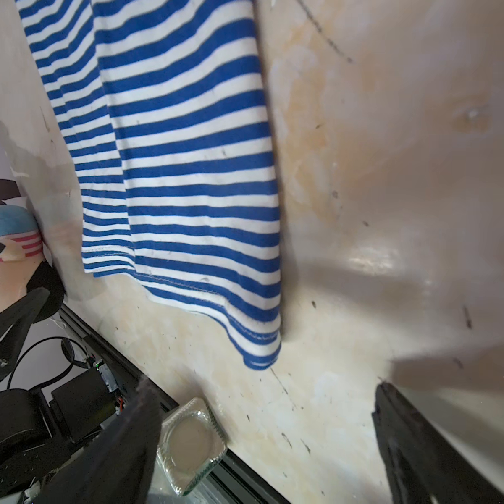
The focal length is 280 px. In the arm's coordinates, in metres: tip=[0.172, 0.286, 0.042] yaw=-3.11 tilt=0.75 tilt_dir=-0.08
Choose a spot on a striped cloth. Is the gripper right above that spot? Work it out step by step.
Striped cloth: at (150, 69)
Going straight down, the gripper lands at: (327, 351)
Gap right in the picture ≈ -0.086 m
Gap up in the picture ≈ 0.103 m
Picture right, in the arm's axes = (cos(yaw), sin(yaw)) = (cos(-3.11), sin(-3.11)) = (-1.000, -0.032)
Picture up, in the arm's axes = (-sin(yaw), cos(yaw)) = (0.032, -1.000)
Move = gap right × picture right + gap up × picture up = -0.086 × (-1.000, -0.032) + 0.103 × (0.032, -1.000) = (0.089, -0.100) m
New position = tip + move = (0.172, 0.286) + (0.089, -0.100) = (0.261, 0.186) m
Distance to move = √(0.089² + (-0.100)²) = 0.134 m
Lined up (within 0.02 m)? 0.134 ≥ 0.02, so no
